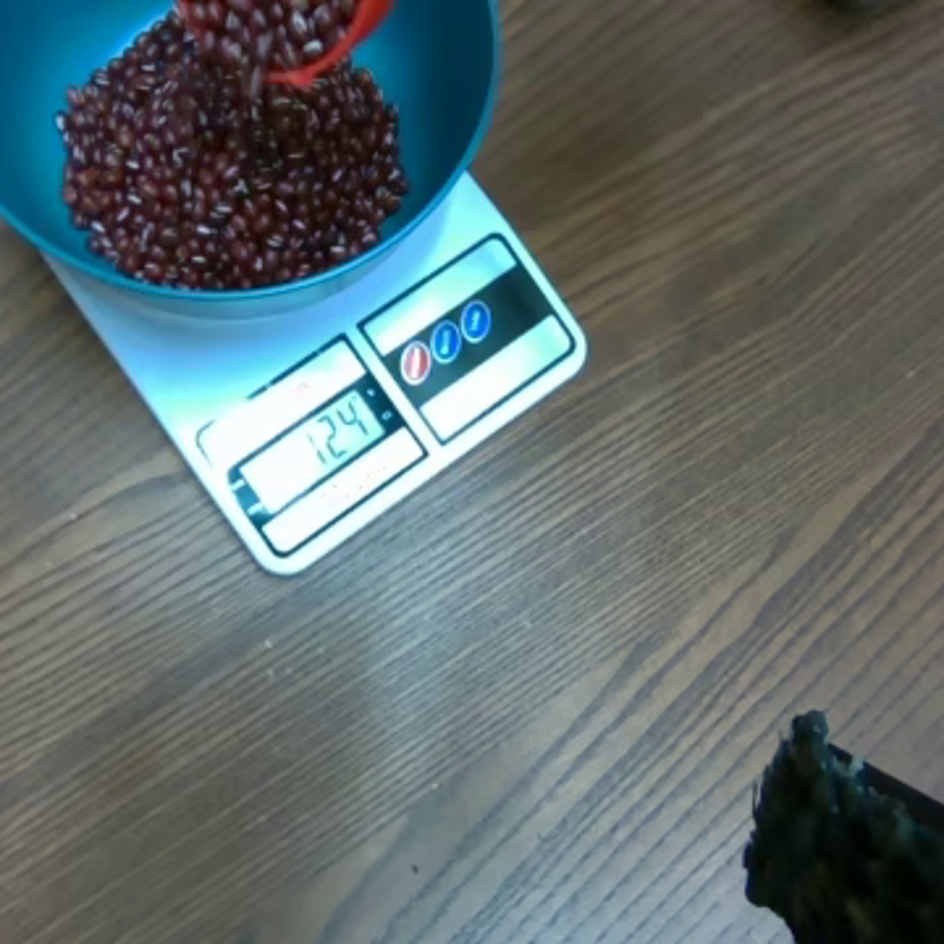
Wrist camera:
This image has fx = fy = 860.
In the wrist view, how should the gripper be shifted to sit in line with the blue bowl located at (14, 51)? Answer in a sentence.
I'd say 11.6 cm to the left and 7.5 cm up.

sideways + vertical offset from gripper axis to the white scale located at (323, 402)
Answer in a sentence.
In the gripper's frame, pointing the fingers straight at the white scale located at (323, 402) calls for a shift of 1.7 cm to the left and 4.2 cm down.

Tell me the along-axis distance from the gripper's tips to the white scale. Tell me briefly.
Looks like 22.4 cm.

